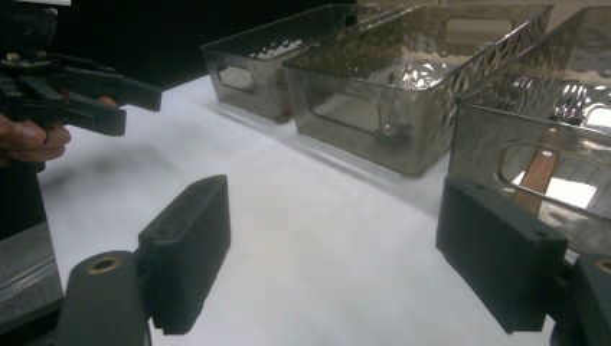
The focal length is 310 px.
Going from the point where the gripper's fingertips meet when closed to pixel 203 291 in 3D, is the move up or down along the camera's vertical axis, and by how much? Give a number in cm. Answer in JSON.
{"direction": "down", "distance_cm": 2.2}

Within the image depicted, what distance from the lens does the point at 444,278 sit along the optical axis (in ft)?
0.60

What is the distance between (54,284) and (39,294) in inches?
1.72

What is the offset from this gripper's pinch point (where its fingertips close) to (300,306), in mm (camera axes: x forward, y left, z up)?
(68, 11, -70)

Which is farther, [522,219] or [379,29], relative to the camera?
[379,29]

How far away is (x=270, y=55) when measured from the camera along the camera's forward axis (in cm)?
49.8

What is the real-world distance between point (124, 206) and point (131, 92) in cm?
11.6

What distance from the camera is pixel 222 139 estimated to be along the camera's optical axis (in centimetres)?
36.3

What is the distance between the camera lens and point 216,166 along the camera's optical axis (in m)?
0.32

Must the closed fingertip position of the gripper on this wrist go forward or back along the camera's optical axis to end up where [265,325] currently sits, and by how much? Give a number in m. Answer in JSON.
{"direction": "forward", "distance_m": 0.062}

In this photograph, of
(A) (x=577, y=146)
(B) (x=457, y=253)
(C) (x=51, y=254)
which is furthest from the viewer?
(C) (x=51, y=254)

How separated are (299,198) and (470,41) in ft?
1.08

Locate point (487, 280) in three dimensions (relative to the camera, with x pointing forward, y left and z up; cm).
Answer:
(7.5, -4.4, -2.6)

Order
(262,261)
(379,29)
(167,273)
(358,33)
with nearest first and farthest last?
(167,273), (262,261), (358,33), (379,29)

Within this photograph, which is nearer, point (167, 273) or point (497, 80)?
point (167, 273)

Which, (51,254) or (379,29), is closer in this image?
(379,29)

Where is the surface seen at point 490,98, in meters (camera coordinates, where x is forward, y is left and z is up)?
(0.220, -0.131, 0.053)

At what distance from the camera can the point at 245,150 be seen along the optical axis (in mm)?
333

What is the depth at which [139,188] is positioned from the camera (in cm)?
30.3

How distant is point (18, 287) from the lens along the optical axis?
3.519 feet

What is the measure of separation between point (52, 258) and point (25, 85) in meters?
1.23

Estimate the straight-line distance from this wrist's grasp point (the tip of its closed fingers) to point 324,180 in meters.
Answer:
0.16

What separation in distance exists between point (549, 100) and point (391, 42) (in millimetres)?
204

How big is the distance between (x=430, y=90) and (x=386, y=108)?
3.3cm

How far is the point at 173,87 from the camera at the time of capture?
0.56m

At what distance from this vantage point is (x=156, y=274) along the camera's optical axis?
0.208ft

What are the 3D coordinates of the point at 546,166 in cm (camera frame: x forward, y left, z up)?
(16.9, -13.1, 0.4)
